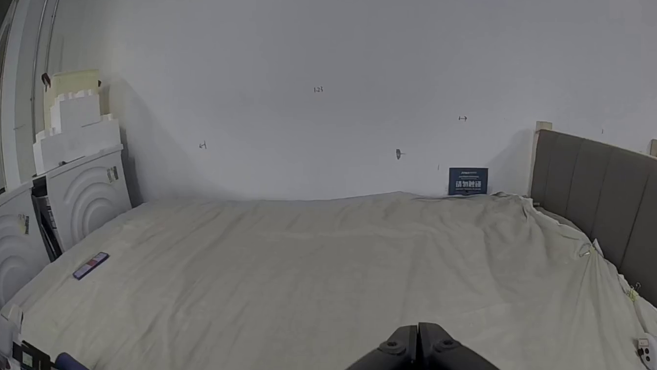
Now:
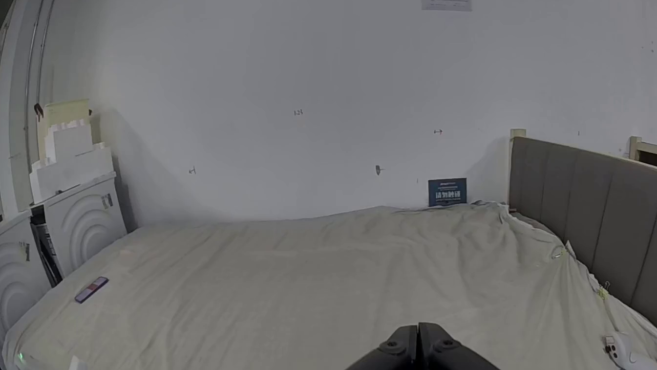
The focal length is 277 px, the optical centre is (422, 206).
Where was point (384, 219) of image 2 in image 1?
[403, 205]
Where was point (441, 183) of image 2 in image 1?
[463, 172]
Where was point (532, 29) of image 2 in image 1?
[563, 22]
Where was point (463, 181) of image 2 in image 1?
[485, 171]
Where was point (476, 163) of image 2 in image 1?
[499, 154]
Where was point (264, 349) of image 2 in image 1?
[277, 340]
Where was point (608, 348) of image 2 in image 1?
[641, 351]
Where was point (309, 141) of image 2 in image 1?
[329, 120]
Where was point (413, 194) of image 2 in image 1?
[432, 181]
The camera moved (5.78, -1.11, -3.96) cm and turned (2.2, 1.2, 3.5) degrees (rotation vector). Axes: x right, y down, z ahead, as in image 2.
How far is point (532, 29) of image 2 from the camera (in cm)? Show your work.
Same point in image 1: (563, 22)
Lens distortion: too large to triangulate
Depth ≈ 109.1 cm
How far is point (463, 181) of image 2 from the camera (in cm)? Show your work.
Same point in image 1: (485, 171)
Lens distortion: small
With the camera's turn undone = (485, 171) rotated by (-2.2, -1.2, -3.5) degrees = (477, 178)
Parallax in x = 477 - 463 = 14 px
Pixels from centre = 477 - 422 = 55 px
Depth = (focal length * move right - pixels from centre * move ahead) / parallax = (277 * 5.78 - 55 * (-3.96)) / 14 = (1601.06 - (-217.8)) / 14 = 1818.86 / 14 = 129.9 cm
